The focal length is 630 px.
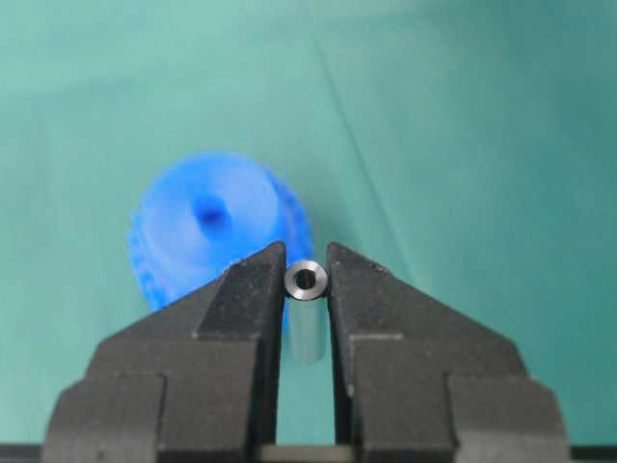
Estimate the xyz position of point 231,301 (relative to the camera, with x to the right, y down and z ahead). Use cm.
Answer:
(-1.3, 1.1, 11.0)

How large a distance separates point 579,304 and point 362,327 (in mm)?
212

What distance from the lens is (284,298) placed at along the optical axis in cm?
14.3

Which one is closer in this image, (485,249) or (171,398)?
(171,398)

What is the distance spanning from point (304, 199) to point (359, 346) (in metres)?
0.222

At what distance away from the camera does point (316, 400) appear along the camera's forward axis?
0.263 metres

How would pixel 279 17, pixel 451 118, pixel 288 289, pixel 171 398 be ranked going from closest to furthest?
pixel 171 398, pixel 288 289, pixel 451 118, pixel 279 17

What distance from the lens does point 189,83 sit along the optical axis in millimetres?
358

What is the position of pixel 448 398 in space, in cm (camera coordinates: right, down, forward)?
(1.8, 2.0, 8.0)

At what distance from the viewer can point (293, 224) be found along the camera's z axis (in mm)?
271

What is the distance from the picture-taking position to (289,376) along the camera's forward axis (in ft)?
0.881

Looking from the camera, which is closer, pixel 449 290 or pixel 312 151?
pixel 449 290

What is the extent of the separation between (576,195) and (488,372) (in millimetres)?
254

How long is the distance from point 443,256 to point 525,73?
0.131 m

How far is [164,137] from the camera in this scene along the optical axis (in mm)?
338

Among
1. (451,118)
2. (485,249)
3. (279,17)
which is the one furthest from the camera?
(279,17)

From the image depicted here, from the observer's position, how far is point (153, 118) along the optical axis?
0.346 m

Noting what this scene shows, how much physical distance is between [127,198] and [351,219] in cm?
11.4

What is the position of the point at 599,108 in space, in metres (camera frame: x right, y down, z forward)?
(0.159, -0.072, 0.338)

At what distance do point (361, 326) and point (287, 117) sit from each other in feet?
0.832

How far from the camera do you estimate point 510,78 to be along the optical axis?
0.351m

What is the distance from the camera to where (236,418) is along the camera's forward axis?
80 mm

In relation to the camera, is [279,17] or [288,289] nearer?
[288,289]
